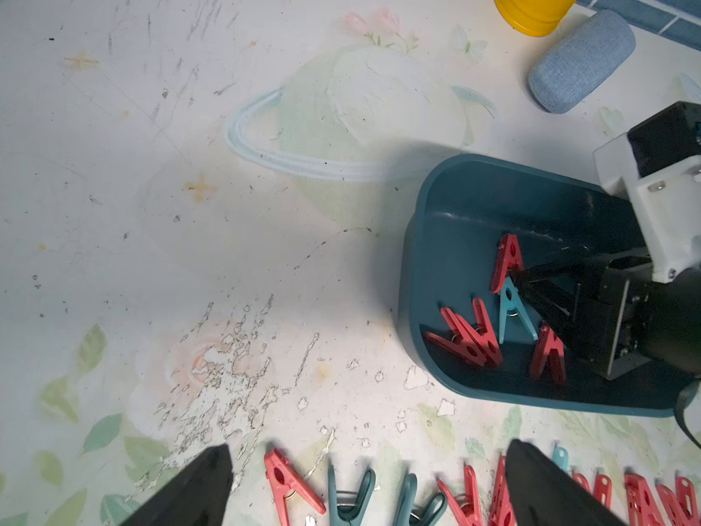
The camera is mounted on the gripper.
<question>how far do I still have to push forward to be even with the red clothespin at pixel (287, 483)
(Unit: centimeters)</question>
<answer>6.4 cm</answer>
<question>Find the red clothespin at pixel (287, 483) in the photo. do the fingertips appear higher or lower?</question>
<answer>Higher</answer>
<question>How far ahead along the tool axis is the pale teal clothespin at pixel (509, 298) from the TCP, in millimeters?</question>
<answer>175 mm</answer>
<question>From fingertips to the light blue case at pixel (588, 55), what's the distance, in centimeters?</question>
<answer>42.2 cm</answer>
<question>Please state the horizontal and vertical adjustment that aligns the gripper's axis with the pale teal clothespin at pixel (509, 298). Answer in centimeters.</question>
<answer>Right by 13.2 cm / down by 5.0 cm</answer>
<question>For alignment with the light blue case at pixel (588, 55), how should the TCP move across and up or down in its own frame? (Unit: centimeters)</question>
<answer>Right by 23.5 cm / up by 14.6 cm</answer>
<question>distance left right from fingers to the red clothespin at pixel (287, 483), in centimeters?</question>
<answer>Left by 5.7 cm</answer>
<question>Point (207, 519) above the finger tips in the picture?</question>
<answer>No</answer>
